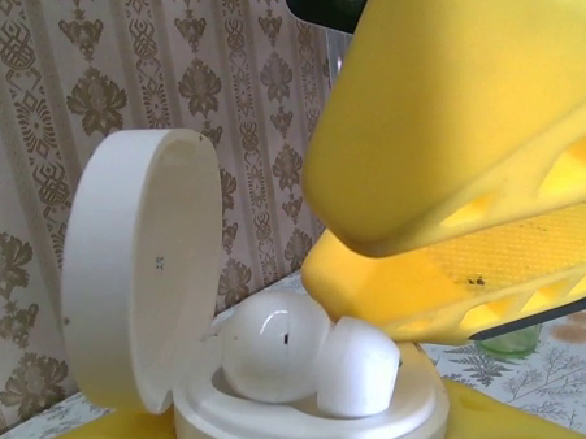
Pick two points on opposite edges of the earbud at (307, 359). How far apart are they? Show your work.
Physical size ≈ 1.3 cm
Endpoints: (299, 400), (318, 305)
Apparent size = √((318 − 299)² + (400 − 305)²) = 97 px
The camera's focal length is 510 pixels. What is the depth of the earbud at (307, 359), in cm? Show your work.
Depth = focal length × physical size / apparent size = 510 × 1.3 / 97 = 6.8 cm
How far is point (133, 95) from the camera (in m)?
0.577
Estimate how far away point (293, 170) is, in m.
0.795
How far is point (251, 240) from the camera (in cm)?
74.4
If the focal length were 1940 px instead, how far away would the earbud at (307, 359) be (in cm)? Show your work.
Depth = focal length × physical size / apparent size = 1940 × 1.3 / 97 = 26.0 cm
